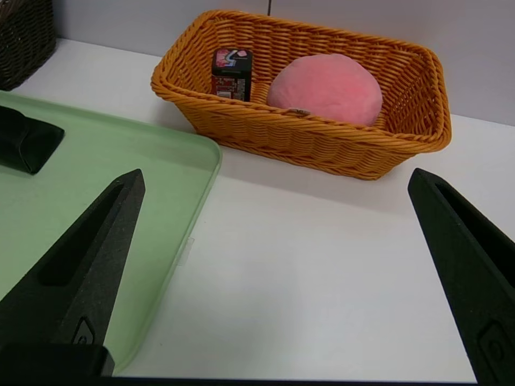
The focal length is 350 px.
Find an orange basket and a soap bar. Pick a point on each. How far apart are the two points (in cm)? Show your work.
Orange basket: at (339, 148), depth: about 34.3 cm
Soap bar: at (232, 62), depth: about 35.1 cm
Offset across the image: about 13.7 cm
Depth offset = 35.1 - 34.3 = 0.8 cm
Total distance = sqrt(offset across the image^2 + depth offset^2) = sqrt(13.7^2 + 0.8^2) = 13.7 cm
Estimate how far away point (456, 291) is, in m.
0.094
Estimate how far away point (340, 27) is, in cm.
43.1
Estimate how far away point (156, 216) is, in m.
0.341
